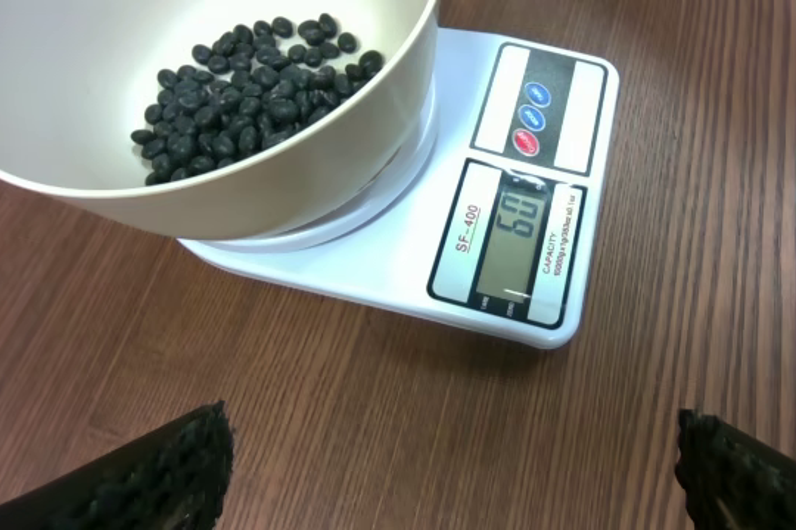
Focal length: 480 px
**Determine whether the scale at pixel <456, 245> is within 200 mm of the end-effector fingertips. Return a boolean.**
true

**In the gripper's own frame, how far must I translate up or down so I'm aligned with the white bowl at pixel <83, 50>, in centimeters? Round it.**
up: 7 cm

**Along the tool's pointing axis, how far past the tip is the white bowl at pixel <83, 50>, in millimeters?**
about 144 mm

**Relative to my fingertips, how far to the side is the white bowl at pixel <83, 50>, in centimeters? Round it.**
left: 16 cm

